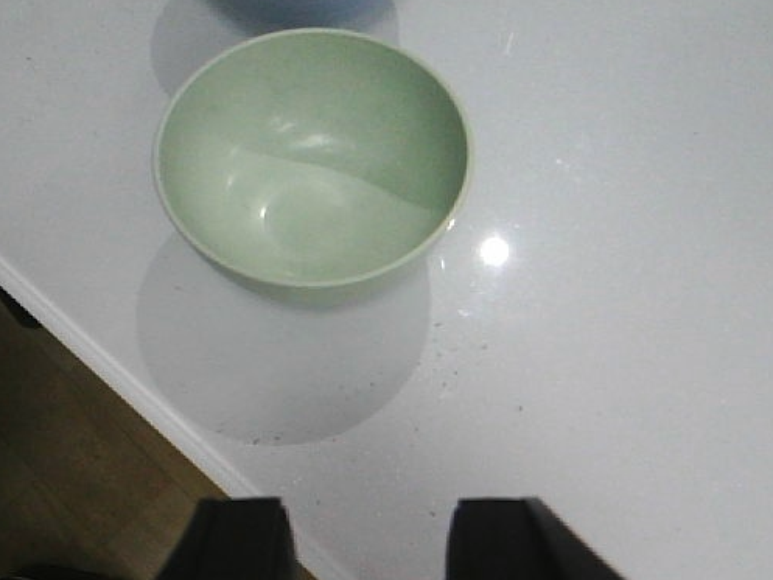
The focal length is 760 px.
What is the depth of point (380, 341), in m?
0.351
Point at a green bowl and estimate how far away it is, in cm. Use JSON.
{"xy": [311, 154], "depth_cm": 37.3}
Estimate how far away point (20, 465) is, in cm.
114.8
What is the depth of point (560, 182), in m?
0.388
